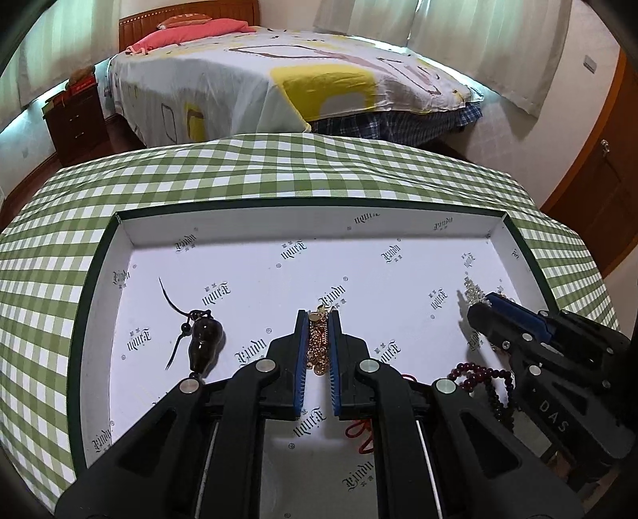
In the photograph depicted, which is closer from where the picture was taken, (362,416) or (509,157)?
(362,416)

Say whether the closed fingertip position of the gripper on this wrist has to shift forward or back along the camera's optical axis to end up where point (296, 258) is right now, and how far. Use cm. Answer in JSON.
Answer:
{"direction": "forward", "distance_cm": 3.4}

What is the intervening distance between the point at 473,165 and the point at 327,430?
1.539 ft

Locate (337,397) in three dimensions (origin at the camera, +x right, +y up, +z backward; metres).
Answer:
(0.005, -0.043, -0.067)

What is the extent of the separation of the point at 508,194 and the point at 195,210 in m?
0.469

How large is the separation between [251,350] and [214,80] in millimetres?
405

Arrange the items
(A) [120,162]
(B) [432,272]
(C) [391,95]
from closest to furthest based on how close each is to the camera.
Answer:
(B) [432,272] < (A) [120,162] < (C) [391,95]

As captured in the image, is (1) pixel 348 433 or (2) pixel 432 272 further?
(2) pixel 432 272

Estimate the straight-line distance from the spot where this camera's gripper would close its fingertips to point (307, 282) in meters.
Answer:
0.033

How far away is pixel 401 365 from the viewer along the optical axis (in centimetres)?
13.2

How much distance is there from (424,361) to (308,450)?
0.284 feet

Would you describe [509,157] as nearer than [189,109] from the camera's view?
No

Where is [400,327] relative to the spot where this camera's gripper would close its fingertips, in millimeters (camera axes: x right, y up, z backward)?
(51, -9, -16)

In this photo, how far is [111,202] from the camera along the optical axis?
17.1 centimetres

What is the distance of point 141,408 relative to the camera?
9.1 centimetres

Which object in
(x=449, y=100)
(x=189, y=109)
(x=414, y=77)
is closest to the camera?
(x=189, y=109)

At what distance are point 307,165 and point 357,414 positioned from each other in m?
0.236

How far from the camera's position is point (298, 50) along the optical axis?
0.418 meters

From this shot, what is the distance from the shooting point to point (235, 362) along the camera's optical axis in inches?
4.72

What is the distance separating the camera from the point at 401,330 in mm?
145

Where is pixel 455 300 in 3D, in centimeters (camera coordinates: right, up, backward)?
(10.3, -3.1, -16.3)

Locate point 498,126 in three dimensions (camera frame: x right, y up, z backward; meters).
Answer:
(1.093, 0.803, -1.039)

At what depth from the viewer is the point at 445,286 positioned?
0.554 ft

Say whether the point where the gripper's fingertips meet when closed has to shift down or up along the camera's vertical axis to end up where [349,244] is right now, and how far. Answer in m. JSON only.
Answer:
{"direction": "up", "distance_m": 0.045}

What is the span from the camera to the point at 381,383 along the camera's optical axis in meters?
0.067

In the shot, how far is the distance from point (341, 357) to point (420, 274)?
0.114 metres

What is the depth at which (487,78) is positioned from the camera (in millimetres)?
853
